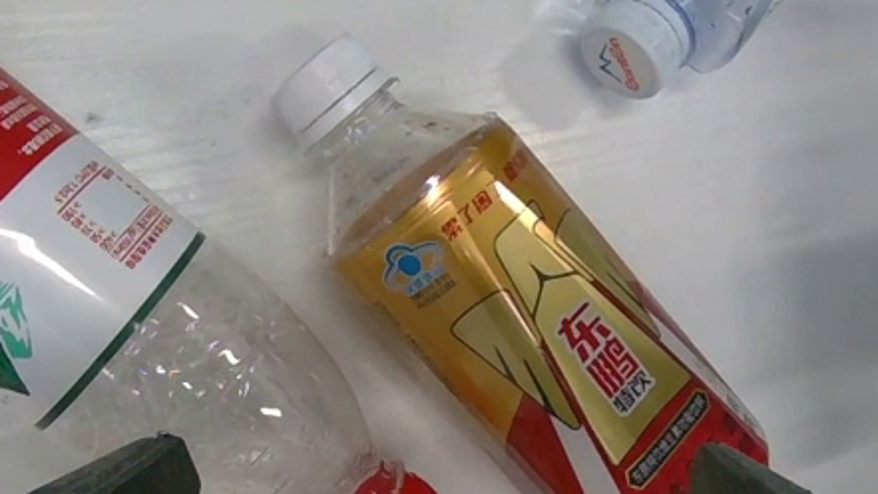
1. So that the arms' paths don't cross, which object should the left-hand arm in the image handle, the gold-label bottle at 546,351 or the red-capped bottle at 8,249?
the red-capped bottle
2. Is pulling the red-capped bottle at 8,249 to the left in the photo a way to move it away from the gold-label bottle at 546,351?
yes
